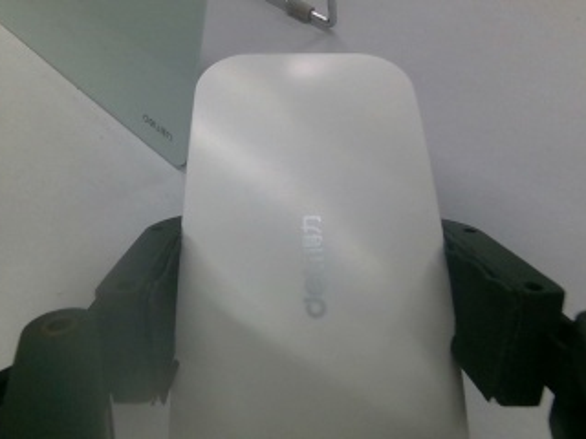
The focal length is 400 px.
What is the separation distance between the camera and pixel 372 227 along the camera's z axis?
8.8 cm

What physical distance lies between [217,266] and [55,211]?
132 millimetres

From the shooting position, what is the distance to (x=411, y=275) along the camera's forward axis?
3.38 inches

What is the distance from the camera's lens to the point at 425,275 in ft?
0.283

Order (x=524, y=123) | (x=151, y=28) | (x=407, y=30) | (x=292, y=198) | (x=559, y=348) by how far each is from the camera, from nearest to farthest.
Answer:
(x=559, y=348) → (x=292, y=198) → (x=151, y=28) → (x=524, y=123) → (x=407, y=30)

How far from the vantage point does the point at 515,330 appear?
7.0 cm

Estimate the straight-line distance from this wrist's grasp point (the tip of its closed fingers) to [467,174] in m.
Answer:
0.123

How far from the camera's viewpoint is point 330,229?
0.288 feet

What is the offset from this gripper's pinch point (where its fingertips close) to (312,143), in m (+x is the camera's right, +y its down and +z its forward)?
(0.002, -0.025, -0.017)

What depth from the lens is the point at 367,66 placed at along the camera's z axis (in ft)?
0.359

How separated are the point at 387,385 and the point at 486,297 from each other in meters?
0.025

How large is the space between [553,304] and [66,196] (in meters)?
0.190

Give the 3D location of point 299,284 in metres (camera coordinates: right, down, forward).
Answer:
(0.001, 0.014, 0.084)

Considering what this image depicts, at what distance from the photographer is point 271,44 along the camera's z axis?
0.817 ft

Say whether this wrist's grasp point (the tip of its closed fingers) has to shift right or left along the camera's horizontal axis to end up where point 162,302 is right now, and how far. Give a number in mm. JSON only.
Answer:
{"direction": "left", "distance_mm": 28}

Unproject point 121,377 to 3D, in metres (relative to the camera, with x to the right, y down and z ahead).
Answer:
(-0.031, 0.029, 0.070)

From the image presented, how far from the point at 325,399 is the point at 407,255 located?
34 millimetres

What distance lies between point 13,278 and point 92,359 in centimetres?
13.7

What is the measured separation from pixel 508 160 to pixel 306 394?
17.9 cm

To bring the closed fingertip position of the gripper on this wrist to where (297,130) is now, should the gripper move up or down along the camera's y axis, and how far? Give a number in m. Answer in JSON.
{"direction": "up", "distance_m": 0.028}

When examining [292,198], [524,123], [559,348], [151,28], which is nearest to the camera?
[559,348]

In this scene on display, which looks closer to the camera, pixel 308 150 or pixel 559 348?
pixel 559 348

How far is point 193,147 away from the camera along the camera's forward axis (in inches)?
3.73

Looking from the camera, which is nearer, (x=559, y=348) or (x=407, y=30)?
(x=559, y=348)

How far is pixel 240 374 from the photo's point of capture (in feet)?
0.255

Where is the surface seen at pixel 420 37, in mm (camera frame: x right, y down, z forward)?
(81, -116, 257)

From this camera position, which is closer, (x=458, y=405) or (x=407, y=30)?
(x=458, y=405)
